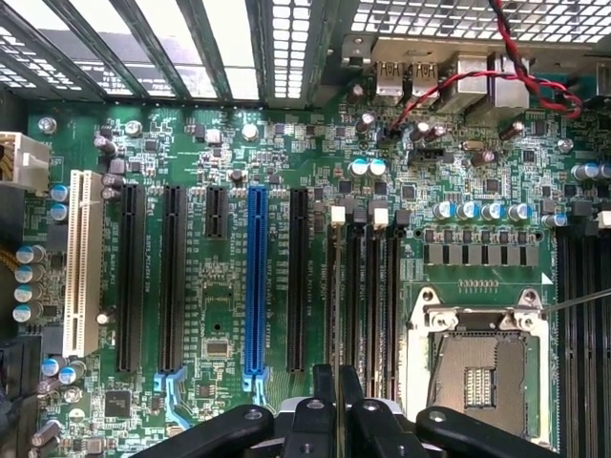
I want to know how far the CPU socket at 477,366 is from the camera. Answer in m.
0.194 m
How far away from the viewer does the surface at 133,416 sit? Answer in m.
0.184 m
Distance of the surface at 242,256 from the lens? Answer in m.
0.191 m
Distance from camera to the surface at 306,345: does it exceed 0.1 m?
yes
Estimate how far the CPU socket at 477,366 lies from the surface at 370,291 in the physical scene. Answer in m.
0.069 m
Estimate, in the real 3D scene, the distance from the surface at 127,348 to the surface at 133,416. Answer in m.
0.037 m
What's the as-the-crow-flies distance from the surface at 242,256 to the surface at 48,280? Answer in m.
0.095 m
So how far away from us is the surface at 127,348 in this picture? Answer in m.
0.176 m
